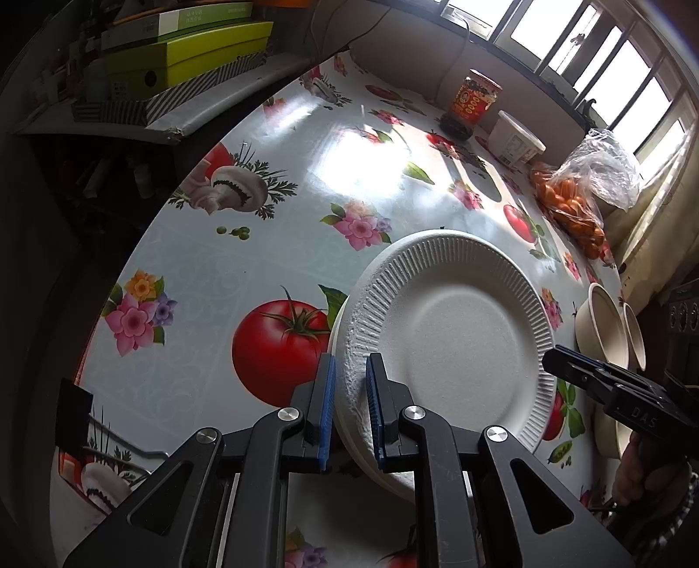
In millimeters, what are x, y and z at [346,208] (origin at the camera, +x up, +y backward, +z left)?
(72, -222, 1)

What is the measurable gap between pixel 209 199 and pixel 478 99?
1.430 ft

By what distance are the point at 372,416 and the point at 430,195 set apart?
247mm

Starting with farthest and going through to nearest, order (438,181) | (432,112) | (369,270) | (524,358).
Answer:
(432,112) → (438,181) → (524,358) → (369,270)

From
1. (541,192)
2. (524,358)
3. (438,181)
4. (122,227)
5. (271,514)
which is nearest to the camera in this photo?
(271,514)

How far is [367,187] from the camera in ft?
0.800

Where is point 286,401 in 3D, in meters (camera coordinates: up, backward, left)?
(-0.061, -0.141, 0.034)

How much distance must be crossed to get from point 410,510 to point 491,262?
0.180 metres

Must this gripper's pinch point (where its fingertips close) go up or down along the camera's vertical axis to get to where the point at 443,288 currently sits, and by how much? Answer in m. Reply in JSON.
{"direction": "up", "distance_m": 0.038}

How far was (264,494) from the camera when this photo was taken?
4.6cm

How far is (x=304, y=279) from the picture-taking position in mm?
180

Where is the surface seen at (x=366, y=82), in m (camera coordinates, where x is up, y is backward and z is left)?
(0.427, -0.421, -0.038)

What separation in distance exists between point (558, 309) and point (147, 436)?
0.417 meters

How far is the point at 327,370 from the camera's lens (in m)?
0.106

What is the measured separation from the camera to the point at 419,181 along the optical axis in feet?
0.908

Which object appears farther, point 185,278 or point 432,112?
point 432,112

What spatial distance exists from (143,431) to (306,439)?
114 mm

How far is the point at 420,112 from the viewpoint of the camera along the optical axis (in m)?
0.414

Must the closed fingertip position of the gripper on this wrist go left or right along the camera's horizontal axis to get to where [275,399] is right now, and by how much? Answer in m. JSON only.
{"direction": "left", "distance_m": 0.040}

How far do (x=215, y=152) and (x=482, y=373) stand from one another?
0.272m

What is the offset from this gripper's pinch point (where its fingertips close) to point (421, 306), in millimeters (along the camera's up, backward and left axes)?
(26, -27, -45)

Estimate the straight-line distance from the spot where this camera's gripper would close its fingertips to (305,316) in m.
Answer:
0.050

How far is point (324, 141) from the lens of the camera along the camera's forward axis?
263mm

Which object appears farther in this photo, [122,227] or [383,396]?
[122,227]

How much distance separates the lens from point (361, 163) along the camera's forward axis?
261mm

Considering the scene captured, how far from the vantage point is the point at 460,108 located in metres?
0.353
